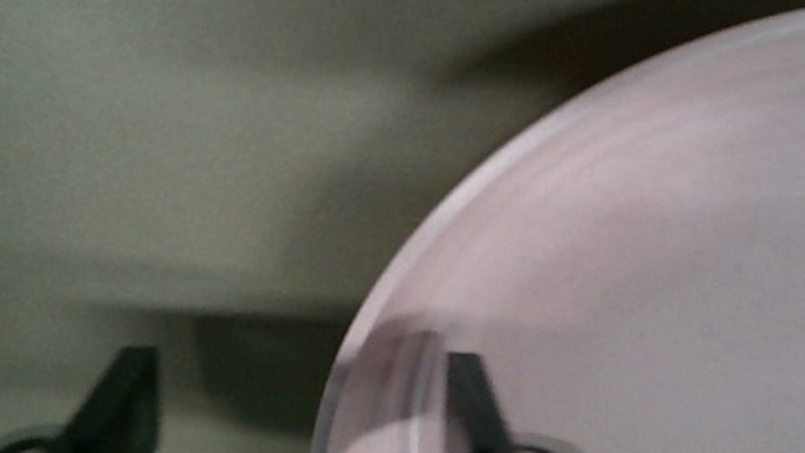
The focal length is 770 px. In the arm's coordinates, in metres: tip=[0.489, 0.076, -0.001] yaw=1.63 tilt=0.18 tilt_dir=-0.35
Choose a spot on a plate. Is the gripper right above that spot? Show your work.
Plate: pixel (710, 273)
Where the gripper would land: (302, 400)
Offset right in the image ≈ 0.083 m
Offset up in the image ≈ 0.033 m
Image right, in the arm's axes = (cos(yaw), sin(yaw)) = (cos(1.63), sin(1.63)) = (-0.059, 0.998)
Image up, in the arm's axes = (-sin(yaw), cos(yaw)) = (-0.998, -0.059)
Move = offset right * image right + offset up * image up = 0.083 * (-0.059, 0.998) + 0.033 * (-0.998, -0.059) = (-0.038, 0.081) m
New position = tip + move = (0.489, 0.076) + (-0.038, 0.081) = (0.451, 0.157) m
Length of the move = sqrt((-0.038)^2 + 0.081^2) = 0.089 m
Lined up (within 0.02 m)? 0.089 >= 0.02, so no
